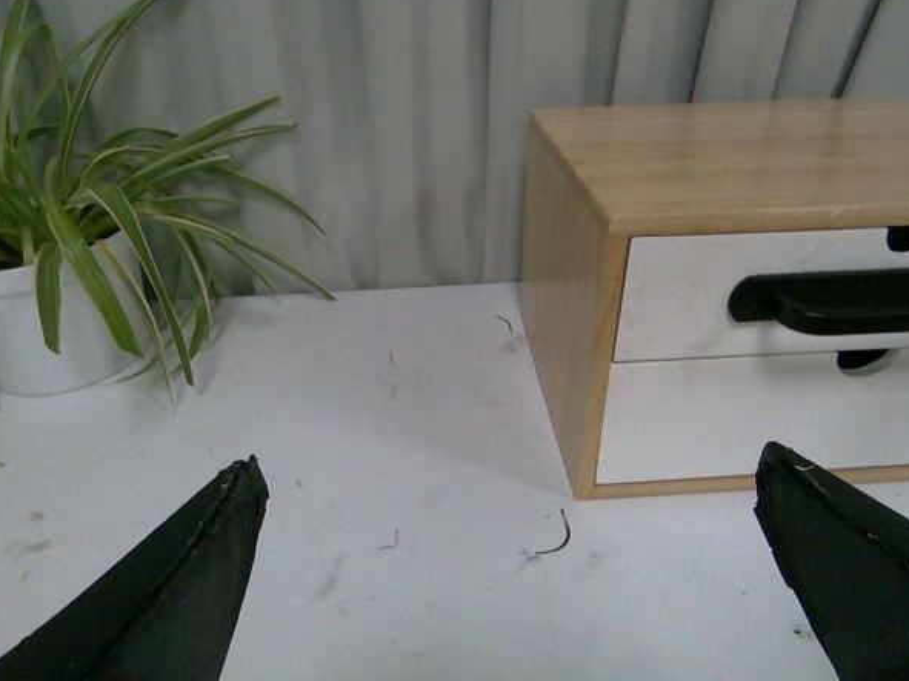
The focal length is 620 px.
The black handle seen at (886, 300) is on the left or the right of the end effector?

Right

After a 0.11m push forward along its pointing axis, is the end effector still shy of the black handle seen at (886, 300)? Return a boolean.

True

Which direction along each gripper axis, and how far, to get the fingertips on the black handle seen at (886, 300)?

Right: 0.225m; down: 0.079m; forward: 0.200m

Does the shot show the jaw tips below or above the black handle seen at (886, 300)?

Below

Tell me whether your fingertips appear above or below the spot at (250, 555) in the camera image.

Above

